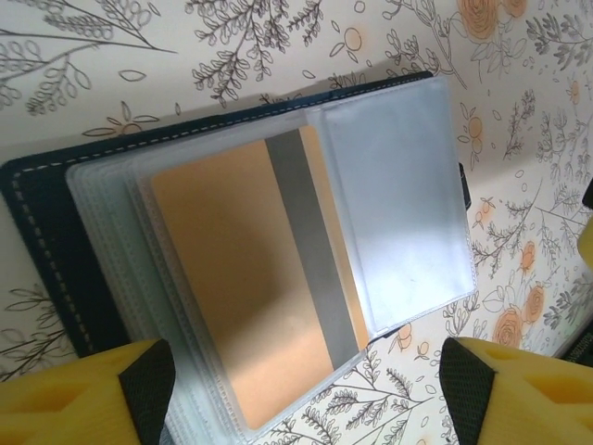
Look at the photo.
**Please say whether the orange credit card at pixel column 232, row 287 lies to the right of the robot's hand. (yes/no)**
no

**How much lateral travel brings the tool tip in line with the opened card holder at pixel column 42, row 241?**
left: 6.4 centimetres

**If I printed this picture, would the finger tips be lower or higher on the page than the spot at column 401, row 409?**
higher

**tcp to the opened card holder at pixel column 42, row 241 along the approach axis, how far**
0.7 centimetres

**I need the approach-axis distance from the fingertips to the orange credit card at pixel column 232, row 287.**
1.9 centimetres

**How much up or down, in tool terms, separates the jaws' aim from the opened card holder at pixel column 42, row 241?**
up: 3.0 centimetres

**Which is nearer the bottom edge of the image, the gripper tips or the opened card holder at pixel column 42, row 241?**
the gripper tips

